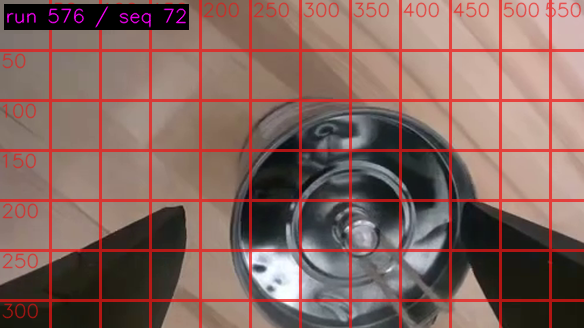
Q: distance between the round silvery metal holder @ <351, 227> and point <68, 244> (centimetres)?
15.8 centimeters
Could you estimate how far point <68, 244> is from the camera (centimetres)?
19.6 centimeters
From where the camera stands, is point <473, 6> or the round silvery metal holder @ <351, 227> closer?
The round silvery metal holder @ <351, 227>
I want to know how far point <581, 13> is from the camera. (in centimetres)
19.8 centimeters
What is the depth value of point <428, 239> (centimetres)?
12.5 centimeters
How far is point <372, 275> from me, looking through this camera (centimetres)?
12.4 centimeters
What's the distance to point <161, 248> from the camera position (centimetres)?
8.9 centimeters
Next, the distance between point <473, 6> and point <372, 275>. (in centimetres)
15.2 centimeters
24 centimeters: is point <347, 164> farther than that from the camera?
No
